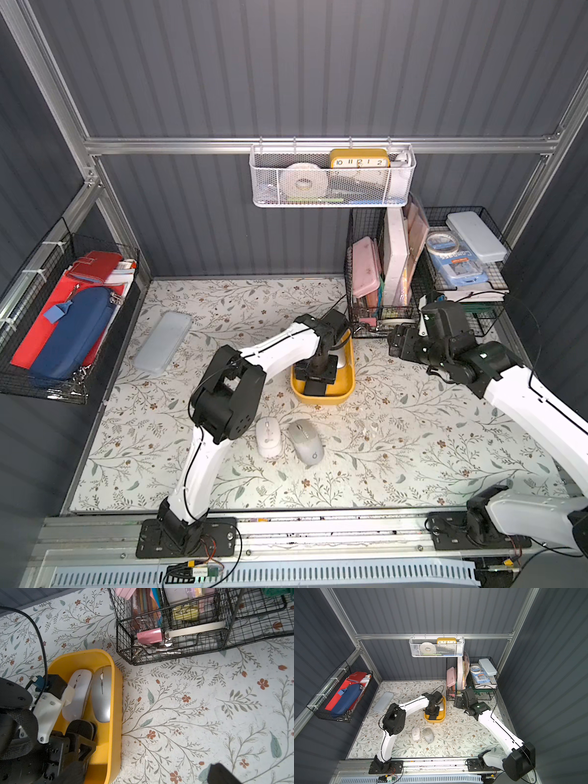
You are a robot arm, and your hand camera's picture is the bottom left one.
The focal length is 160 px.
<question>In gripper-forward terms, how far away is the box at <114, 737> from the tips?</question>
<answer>14.3 centimeters</answer>
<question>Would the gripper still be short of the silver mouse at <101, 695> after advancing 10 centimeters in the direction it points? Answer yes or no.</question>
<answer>Yes</answer>
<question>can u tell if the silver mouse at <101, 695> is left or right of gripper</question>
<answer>Left</answer>
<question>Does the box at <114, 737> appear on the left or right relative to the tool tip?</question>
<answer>Left</answer>
